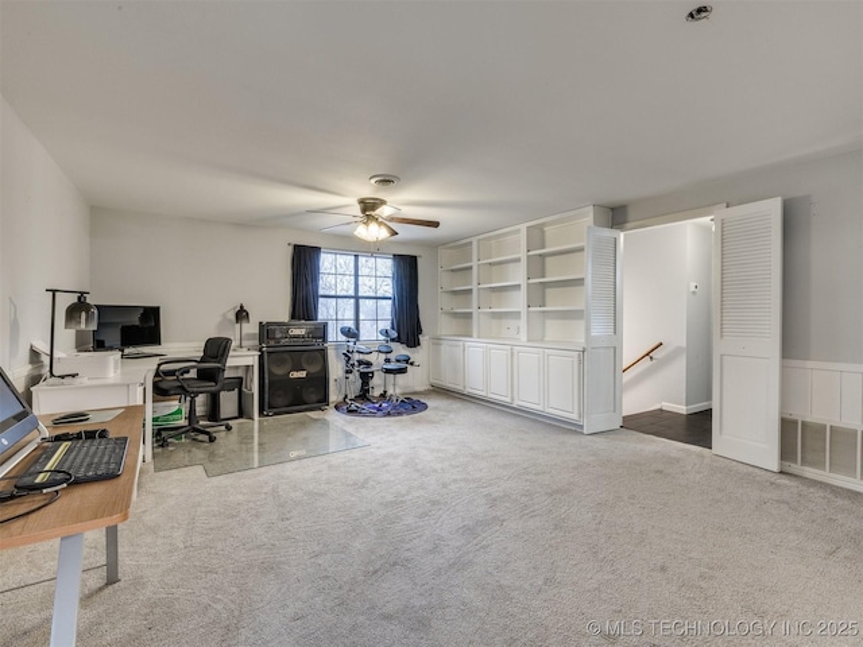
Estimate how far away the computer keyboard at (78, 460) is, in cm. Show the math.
Edges: (20, 475), (125, 460)
Real span ~ 31.4 cm
Apparent span = sqrt((125 - 20)**2 + (475 - 460)**2) = 106 px
Focal length ~ 420 px
Distance from the camera = focal length * real span / apparent span = 420 * 31.4 / 106 = 124.4 cm
